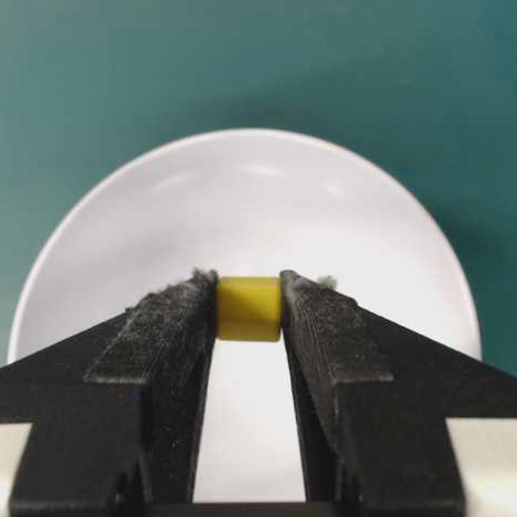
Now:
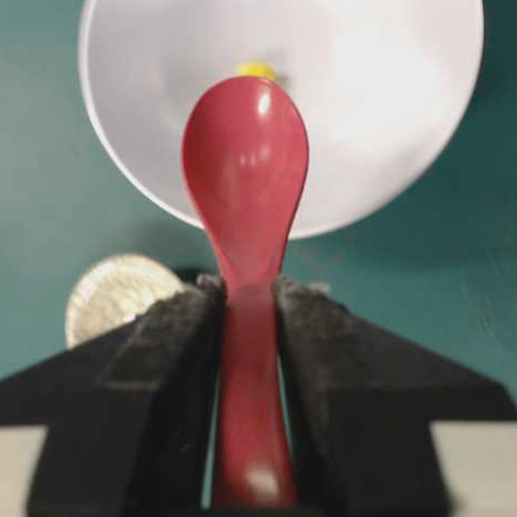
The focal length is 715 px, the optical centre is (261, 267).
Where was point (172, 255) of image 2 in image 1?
out of view
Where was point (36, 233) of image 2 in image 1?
out of view
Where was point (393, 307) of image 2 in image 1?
out of view
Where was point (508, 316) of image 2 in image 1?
out of view
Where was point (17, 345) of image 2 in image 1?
out of view
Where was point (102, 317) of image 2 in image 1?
out of view
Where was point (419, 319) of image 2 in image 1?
out of view
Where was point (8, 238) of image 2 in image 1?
out of view
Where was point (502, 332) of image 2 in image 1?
out of view
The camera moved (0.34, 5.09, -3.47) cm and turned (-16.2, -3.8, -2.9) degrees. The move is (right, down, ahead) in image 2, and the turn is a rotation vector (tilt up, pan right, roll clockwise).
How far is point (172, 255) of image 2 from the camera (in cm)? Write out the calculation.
Same point in image 1: out of view, so can't triangulate
Estimated depth ≈ 34.7 cm
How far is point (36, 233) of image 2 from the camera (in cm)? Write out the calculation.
Same point in image 1: out of view, so can't triangulate
Estimated depth ≈ 36.1 cm
